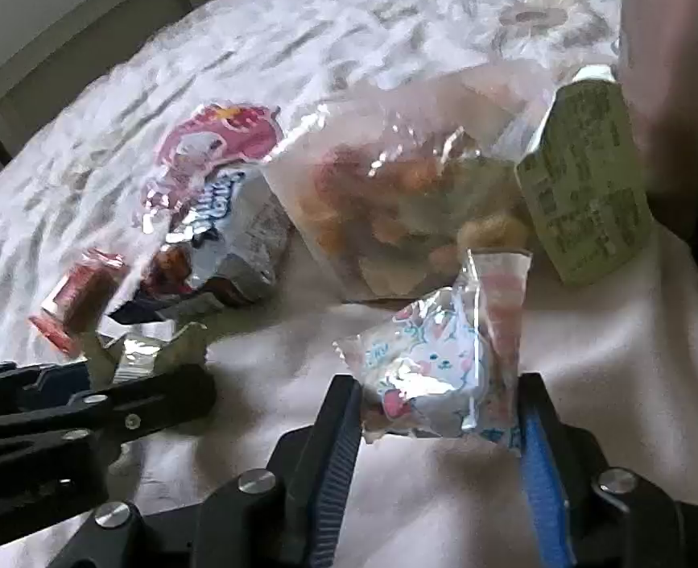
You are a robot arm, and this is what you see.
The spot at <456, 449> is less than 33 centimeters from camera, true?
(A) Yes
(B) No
A
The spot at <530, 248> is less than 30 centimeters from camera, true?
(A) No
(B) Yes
B
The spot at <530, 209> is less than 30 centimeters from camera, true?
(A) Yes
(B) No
A
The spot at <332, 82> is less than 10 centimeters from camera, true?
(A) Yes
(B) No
B
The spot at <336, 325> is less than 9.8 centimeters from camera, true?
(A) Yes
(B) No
B
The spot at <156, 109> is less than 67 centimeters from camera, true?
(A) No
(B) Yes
B
